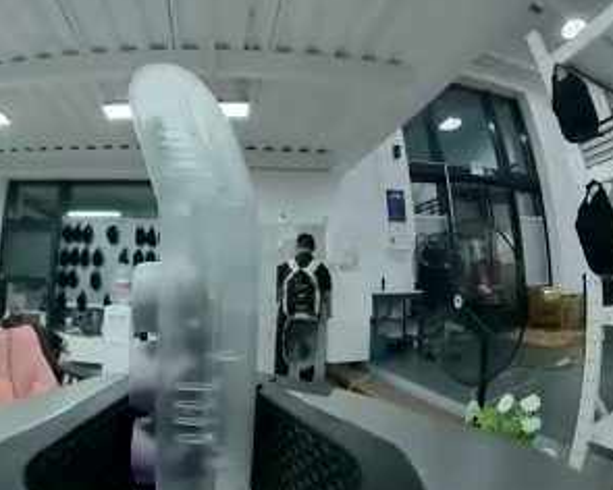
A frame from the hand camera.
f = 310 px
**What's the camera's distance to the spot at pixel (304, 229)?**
~3.70 meters

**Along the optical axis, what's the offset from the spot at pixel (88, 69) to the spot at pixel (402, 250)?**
~2.77 meters

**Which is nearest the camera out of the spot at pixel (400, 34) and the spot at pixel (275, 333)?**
the spot at pixel (400, 34)

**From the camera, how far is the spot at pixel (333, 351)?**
~3.57 meters

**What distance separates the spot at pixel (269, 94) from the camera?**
~2.80 meters

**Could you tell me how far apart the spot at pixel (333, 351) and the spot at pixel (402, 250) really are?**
~1.75 meters

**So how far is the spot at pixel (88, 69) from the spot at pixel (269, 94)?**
~1.65 meters

